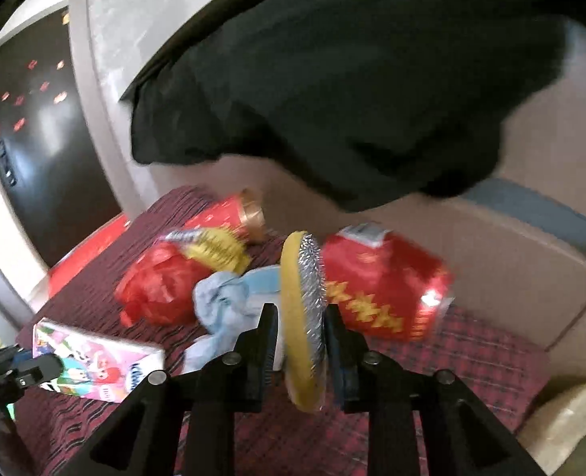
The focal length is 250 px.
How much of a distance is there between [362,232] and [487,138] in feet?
0.397

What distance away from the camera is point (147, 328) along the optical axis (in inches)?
8.49

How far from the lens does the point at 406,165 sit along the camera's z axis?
0.112 m

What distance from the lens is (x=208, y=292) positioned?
0.589 feet

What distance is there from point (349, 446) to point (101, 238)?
82.70 inches

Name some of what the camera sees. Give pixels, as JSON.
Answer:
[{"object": "yellow zigzag band", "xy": [364, 307]}, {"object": "brown cardboard box", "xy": [520, 265]}]

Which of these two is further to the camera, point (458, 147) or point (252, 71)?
point (252, 71)

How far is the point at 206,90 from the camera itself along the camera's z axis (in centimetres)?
20.2

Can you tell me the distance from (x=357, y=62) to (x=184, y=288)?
0.197 metres

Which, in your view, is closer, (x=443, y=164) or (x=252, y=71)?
(x=443, y=164)

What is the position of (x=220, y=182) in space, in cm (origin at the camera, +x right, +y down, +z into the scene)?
(-11.0, -8.4, 35.5)

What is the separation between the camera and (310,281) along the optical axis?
10.9 cm

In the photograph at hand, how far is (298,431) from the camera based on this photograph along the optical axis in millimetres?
128

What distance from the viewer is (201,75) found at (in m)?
0.201

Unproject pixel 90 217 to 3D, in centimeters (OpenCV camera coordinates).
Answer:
(-171.5, -18.9, 155.3)

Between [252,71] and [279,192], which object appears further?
[279,192]

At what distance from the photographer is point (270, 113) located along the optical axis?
13.4cm

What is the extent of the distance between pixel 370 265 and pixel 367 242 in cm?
1.9
